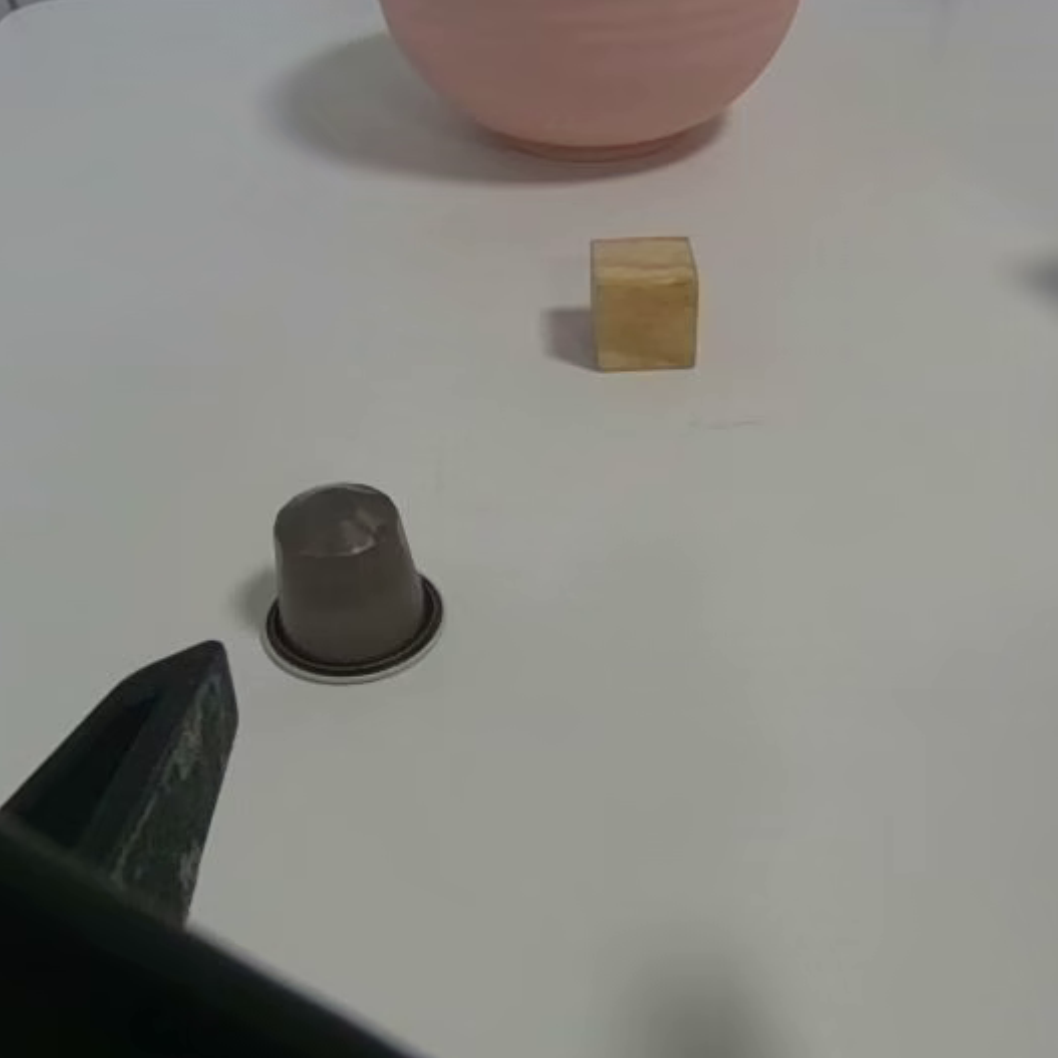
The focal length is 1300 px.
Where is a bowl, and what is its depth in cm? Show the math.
Position in the image: (591, 67)
Edge pixels: (416, 70), (763, 70)
Size in the image = 763 − 416 = 347 px
Actual size ≈ 10.6 cm
Distance = focal length × actual size / size in the image = 1300 × 10.6 / 347 = 39.7 cm
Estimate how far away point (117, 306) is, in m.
0.357
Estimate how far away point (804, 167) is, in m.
0.417
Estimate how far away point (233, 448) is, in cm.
30.7
